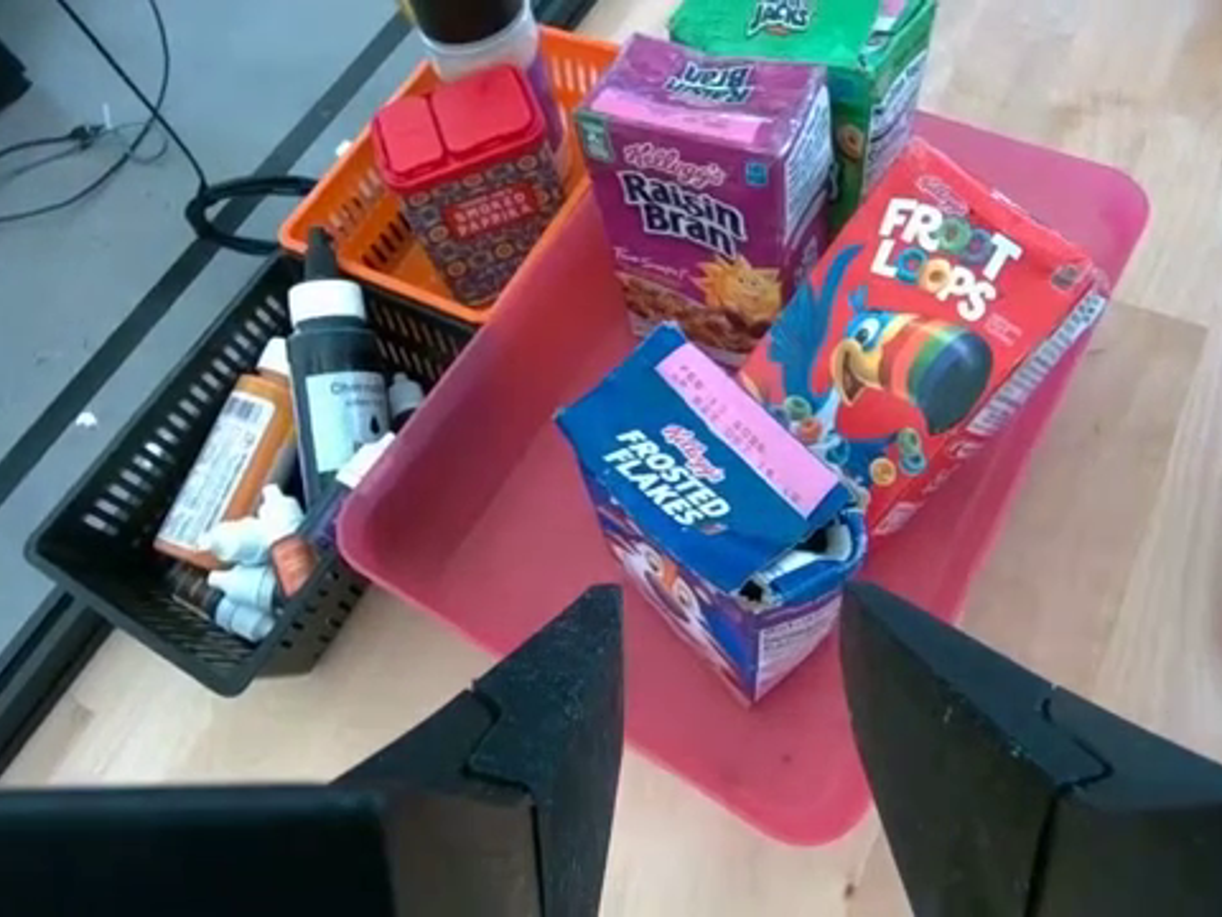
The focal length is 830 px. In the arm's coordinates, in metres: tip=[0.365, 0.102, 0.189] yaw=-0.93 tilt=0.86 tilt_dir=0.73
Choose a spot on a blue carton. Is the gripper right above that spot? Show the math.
Blue carton: pixel (706, 510)
Spot straight below the gripper: (742, 796)
Offset right in the image ≈ -0.005 m
Offset up in the image ≈ 0.050 m
Image right, in the arm's axes = (cos(yaw), sin(yaw)) = (cos(-0.93), sin(-0.93)) = (0.598, -0.802)
Image up, in the arm's axes = (-sin(yaw), cos(yaw)) = (0.802, 0.598)
Move = offset right × image right + offset up × image up = -0.005 × (0.598, -0.802) + 0.050 × (0.802, 0.598) = (0.037, 0.034) m
Target = tip + move = (0.365, 0.102) + (0.037, 0.034) = (0.402, 0.136) m
Distance to move = √(0.037² + 0.034²) = 0.050 m
Lined up (within 0.02 m)? 0.050 ≥ 0.02, so no
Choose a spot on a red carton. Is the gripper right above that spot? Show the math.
Red carton: pixel (927, 324)
Spot straight below the gripper: (742, 796)
Offset right in the image ≈ 0.065 m
Offset up in the image ≈ 0.125 m
Image right, in the arm's axes = (cos(yaw), sin(yaw)) = (cos(-0.93), sin(-0.93)) = (0.598, -0.802)
Image up, in the arm's axes = (-sin(yaw), cos(yaw)) = (0.802, 0.598)
Move = offset right × image right + offset up × image up = 0.065 × (0.598, -0.802) + 0.125 × (0.802, 0.598) = (0.139, 0.023) m
Target = tip + move = (0.365, 0.102) + (0.139, 0.023) = (0.504, 0.125) m
Distance to move = √(0.139² + 0.023²) = 0.141 m
Lined up (within 0.02 m)? 0.141 ≥ 0.02, so no
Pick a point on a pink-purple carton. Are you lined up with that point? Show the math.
Pink-purple carton: pixel (703, 156)
Spot straight below the gripper: (742, 796)
Offset right in the image ≈ -0.002 m
Offset up in the image ≈ 0.165 m
Image right, in the arm's axes = (cos(yaw), sin(yaw)) = (cos(-0.93), sin(-0.93)) = (0.598, -0.802)
Image up, in the arm's axes = (-sin(yaw), cos(yaw)) = (0.802, 0.598)
Move = offset right × image right + offset up × image up = -0.002 × (0.598, -0.802) + 0.165 × (0.802, 0.598) = (0.131, 0.100) m
Target = tip + move = (0.365, 0.102) + (0.131, 0.100) = (0.496, 0.202) m
Distance to move = √(0.131² + 0.100²) = 0.165 m
Lined up (within 0.02 m)? 0.165 ≥ 0.02, so no
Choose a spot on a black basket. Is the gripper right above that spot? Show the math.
Black basket: pixel (131, 492)
Spot straight below the gripper: (742, 796)
Offset right in the image ≈ -0.231 m
Offset up in the image ≈ 0.108 m
Image right, in the arm's axes = (cos(yaw), sin(yaw)) = (cos(-0.93), sin(-0.93)) = (0.598, -0.802)
Image up, in the arm's axes = (-sin(yaw), cos(yaw)) = (0.802, 0.598)
Move = offset right × image right + offset up × image up = -0.231 × (0.598, -0.802) + 0.108 × (0.802, 0.598) = (-0.052, 0.250) m
Target = tip + move = (0.365, 0.102) + (-0.052, 0.250) = (0.313, 0.352) m
Distance to move = √((-0.052)² + 0.250²) = 0.255 m
Lined up (within 0.02 m)? 0.255 ≥ 0.02, so no
